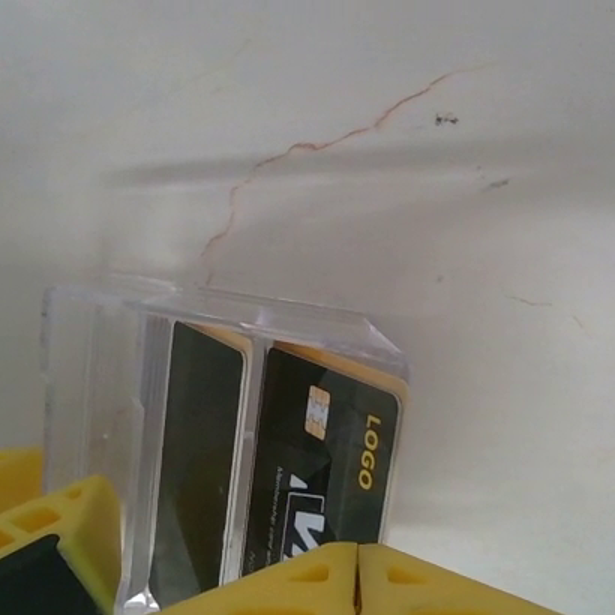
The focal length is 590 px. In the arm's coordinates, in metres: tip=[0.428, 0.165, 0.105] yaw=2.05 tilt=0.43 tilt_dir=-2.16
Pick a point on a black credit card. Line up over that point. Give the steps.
Black credit card: pixel (329, 408)
Where the gripper would land: (420, 443)
Gap right in the image ≈ -0.013 m
Gap up in the image ≈ 0.020 m
Image right, in the arm's axes = (cos(yaw), sin(yaw)) = (cos(2.05), sin(2.05)) = (-0.461, 0.887)
Image up, in the arm's axes = (-sin(yaw), cos(yaw)) = (-0.887, -0.461)
Move = gap right × image right + gap up × image up = -0.013 × (-0.461, 0.887) + 0.020 × (-0.887, -0.461) = (-0.012, -0.021) m
Target = tip + move = (0.428, 0.165) + (-0.012, -0.021) = (0.416, 0.144) m
Distance to move = √((-0.012)² + (-0.021)²) = 0.024 m
Lined up already (within 0.02 m)? 0.024 ≥ 0.02, so no
